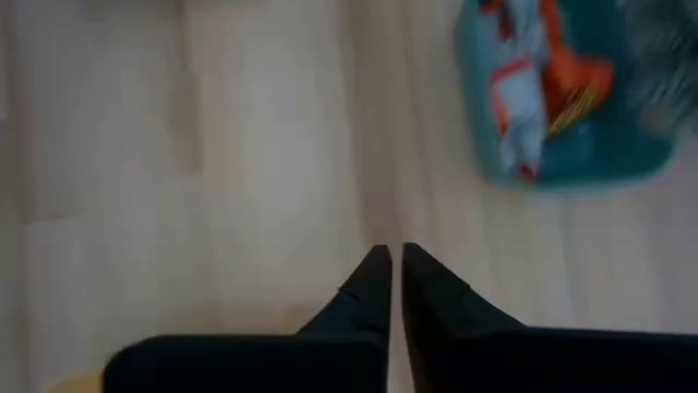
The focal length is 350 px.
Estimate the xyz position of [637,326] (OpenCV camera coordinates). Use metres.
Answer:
(0.199, 0.089, 0.246)

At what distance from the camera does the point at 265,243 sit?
0.830 ft

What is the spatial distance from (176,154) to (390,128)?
0.158 meters

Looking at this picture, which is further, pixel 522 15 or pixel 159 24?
pixel 159 24

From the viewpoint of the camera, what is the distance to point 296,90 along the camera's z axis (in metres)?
0.259

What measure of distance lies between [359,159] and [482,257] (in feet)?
0.365

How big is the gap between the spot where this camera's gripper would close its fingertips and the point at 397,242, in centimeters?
14.4

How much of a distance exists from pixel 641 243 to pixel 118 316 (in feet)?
1.236

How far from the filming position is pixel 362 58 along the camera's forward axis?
25.9 cm

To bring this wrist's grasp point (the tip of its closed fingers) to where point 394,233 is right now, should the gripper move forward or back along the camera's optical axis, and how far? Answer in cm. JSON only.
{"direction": "forward", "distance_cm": 14.3}

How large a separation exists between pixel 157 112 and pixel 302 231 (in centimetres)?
13.9

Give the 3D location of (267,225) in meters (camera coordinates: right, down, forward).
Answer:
(-0.061, 0.019, 0.254)

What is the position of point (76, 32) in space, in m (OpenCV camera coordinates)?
(-0.208, -0.126, 0.264)

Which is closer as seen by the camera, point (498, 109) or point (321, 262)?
point (498, 109)

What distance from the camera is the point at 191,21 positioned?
0.863ft

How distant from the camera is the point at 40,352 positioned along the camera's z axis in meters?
0.252

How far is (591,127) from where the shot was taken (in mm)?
247

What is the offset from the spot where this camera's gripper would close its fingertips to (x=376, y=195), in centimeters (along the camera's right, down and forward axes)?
(0.6, -2.1, 14.4)

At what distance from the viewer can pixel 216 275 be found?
252 millimetres

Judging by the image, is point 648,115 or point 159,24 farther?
point 159,24

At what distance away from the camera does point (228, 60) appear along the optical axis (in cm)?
26.1

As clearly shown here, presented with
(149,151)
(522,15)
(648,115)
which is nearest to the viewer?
(648,115)

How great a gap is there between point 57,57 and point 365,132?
23.9 cm

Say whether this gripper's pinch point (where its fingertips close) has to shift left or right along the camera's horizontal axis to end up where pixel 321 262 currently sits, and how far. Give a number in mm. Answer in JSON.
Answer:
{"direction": "left", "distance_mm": 33}

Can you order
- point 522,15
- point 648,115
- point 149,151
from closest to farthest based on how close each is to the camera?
point 648,115
point 522,15
point 149,151

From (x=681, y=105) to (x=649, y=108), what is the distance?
16 mm

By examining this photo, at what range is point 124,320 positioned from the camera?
0.826 feet
